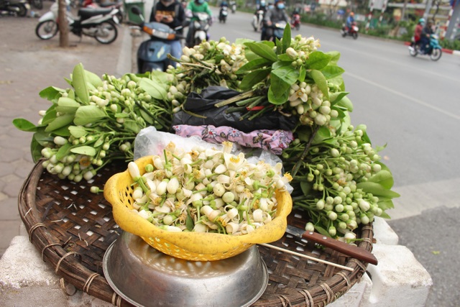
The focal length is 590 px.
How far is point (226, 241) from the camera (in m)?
0.767
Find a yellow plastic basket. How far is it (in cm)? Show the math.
Location: (188, 239)
Endpoints: (113, 211), (279, 238)
Size in the image = √((279 - 113)² + (238 - 211)²) = 168 px
True size ≈ 22.1 cm
Distance = focal length × true size / size in the image = 590 × 22.1 / 168 = 77.6 cm
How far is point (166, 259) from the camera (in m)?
0.813
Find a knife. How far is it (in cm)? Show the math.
Location: (333, 244)
Endpoints: (287, 228), (377, 261)
Size in the image = √((377 - 287)² + (261 - 228)²) = 96 px
True size ≈ 15.0 cm
Distance = focal length × true size / size in the image = 590 × 15.0 / 96 = 92.2 cm
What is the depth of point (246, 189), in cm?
82.4
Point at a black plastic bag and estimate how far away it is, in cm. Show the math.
Location: (226, 118)
Endpoints: (184, 106), (295, 125)
Size in the image = √((295 - 184)² + (125 - 106)²) = 113 px
True size ≈ 20.3 cm
Distance = focal length × true size / size in the image = 590 × 20.3 / 113 = 106.0 cm
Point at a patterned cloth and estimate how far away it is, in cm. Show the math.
Location: (238, 136)
Endpoints: (172, 127), (290, 141)
Size in the image = √((290 - 172)² + (141 - 127)²) = 119 px
True size ≈ 20.8 cm
Distance = focal length × true size / size in the image = 590 × 20.8 / 119 = 103.1 cm
